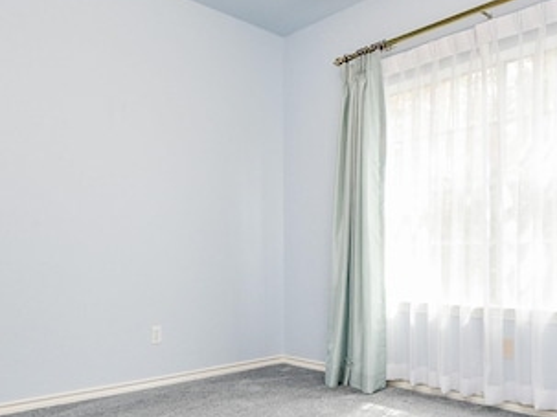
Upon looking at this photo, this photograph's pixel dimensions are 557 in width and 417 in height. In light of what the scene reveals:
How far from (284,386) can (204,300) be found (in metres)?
0.83

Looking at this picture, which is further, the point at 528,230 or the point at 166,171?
the point at 166,171

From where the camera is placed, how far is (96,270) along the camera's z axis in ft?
10.0

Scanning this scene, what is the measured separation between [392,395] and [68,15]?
9.68 feet

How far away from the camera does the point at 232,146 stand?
12.6 feet

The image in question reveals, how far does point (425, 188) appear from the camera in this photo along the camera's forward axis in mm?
3059

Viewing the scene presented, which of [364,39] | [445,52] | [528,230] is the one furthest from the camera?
[364,39]

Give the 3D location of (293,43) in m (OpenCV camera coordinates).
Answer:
(0.13, -1.31, 4.20)

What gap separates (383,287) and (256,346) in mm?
1185

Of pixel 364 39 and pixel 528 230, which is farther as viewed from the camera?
pixel 364 39

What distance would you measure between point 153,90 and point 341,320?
195cm

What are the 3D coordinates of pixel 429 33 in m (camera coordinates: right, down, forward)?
(0.94, -1.07, 3.21)

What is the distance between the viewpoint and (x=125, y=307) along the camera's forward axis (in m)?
3.15

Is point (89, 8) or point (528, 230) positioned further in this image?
point (89, 8)

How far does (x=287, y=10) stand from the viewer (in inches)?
150

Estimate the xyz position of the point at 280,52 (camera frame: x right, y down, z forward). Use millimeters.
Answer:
(24, -1250, 4252)

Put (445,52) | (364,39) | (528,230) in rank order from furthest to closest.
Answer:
(364,39) → (445,52) → (528,230)

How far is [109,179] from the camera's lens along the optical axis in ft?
10.4

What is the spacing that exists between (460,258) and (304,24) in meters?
2.25

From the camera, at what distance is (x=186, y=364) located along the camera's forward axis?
11.1 ft

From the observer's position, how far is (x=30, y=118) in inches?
114

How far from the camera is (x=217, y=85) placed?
149 inches

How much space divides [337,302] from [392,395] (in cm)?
69
